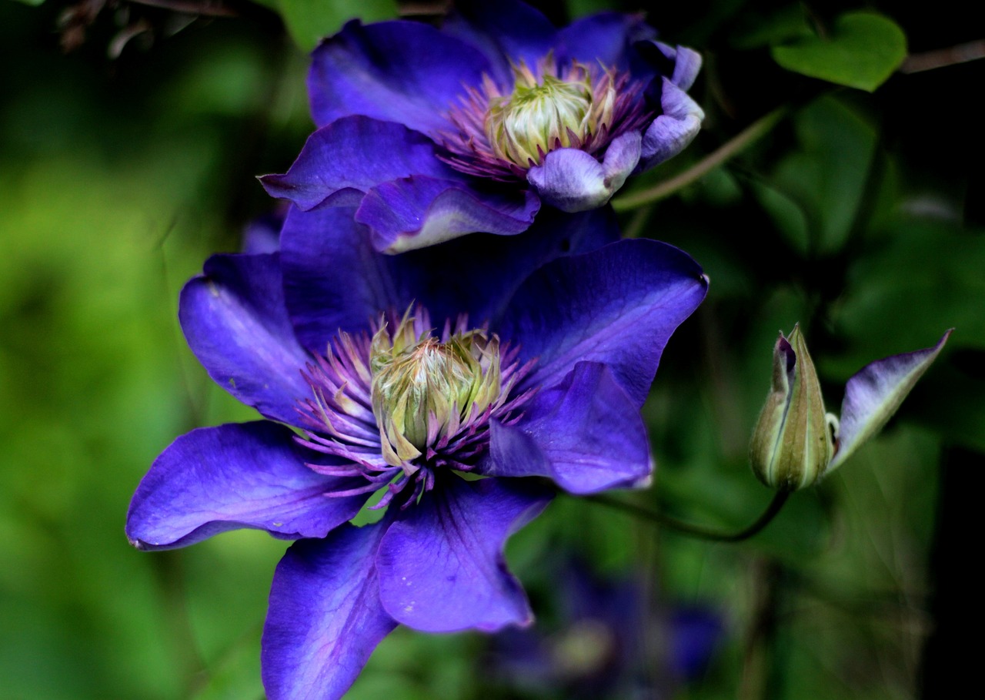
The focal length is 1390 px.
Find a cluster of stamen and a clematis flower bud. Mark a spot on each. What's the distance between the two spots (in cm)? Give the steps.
Cluster of stamen: at (408, 403), depth ≈ 31.6 cm
Clematis flower bud: at (820, 432), depth ≈ 29.6 cm
Gap across the image ≈ 8.9 cm
Depth gap = 31.6 − 29.6 = 2.0 cm
Distance = √(gap across the image² + depth gap²) = √(8.9² + 2.0²) = 9.1 cm
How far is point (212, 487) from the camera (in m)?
0.302
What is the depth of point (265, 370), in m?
0.323
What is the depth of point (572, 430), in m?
0.280
